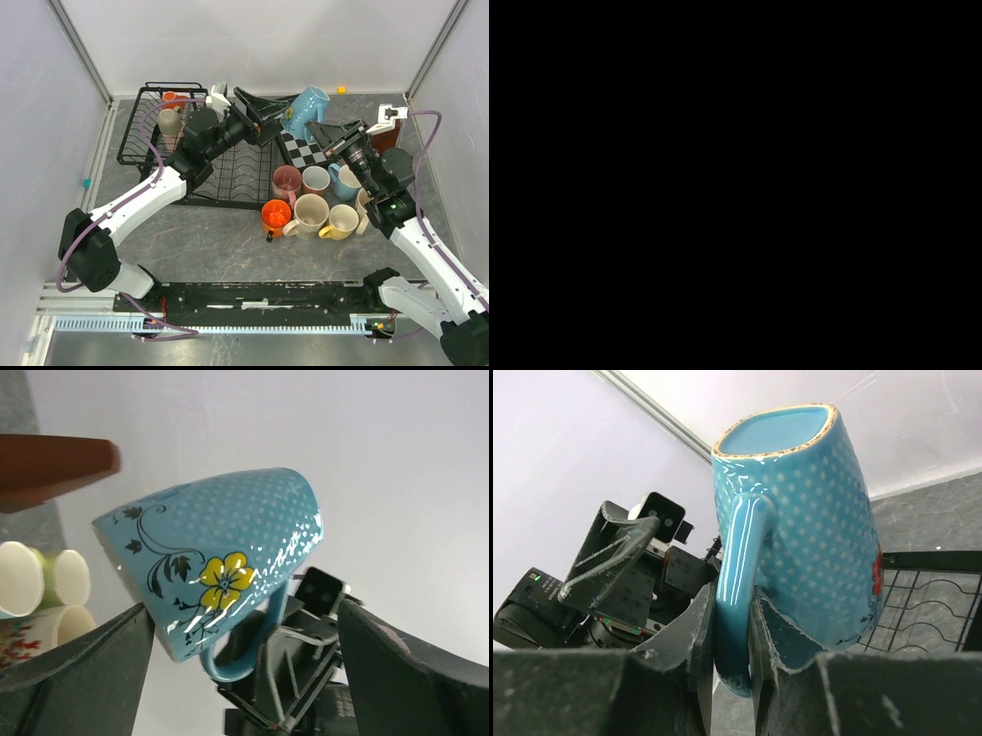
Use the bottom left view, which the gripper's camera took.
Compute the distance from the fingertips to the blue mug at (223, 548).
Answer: approximately 0.03 m
